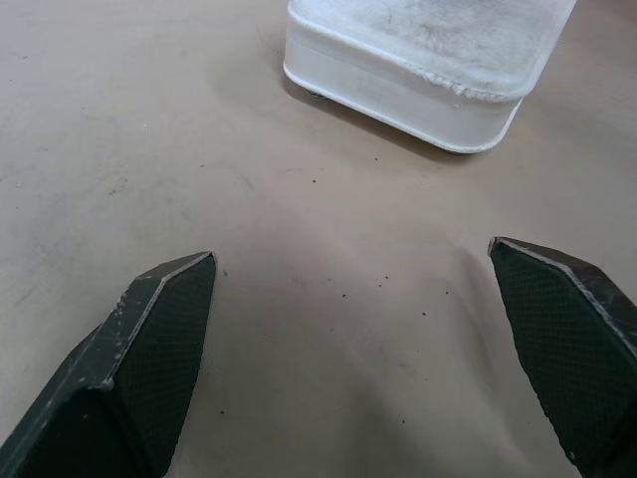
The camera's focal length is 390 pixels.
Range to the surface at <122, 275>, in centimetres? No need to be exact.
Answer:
10
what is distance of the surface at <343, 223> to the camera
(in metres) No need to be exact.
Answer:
0.12
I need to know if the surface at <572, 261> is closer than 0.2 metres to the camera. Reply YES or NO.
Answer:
YES.
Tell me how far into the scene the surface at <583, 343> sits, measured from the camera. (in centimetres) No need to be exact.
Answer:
6
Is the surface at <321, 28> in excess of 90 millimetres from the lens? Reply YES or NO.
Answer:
YES.
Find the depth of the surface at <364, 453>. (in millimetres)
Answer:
84
